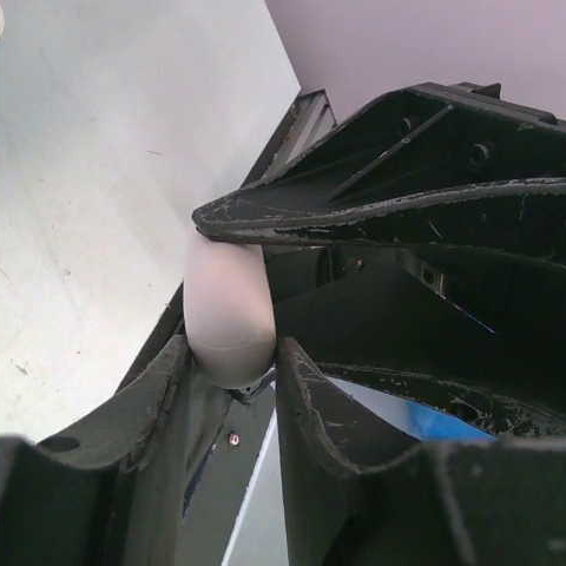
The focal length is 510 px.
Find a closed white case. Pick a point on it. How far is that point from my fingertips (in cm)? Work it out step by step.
Where the fingertips would meet: pixel (235, 344), depth ≈ 14.9 cm
Closed white case: pixel (226, 301), depth ≈ 12.9 cm
Ahead = object depth - fingertip depth = 12.9 - 14.9 = -2.0 cm
Right of the fingertips ≈ -0.2 cm
Down from the fingertips ≈ -1.3 cm
Total distance = sqrt(ahead^2 + right^2 + down^2) = sqrt((-2.0)^2 + (-0.2)^2 + (-1.3)^2) = 2.4 cm
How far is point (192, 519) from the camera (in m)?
0.338
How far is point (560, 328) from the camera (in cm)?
13.9
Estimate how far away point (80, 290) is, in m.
0.289
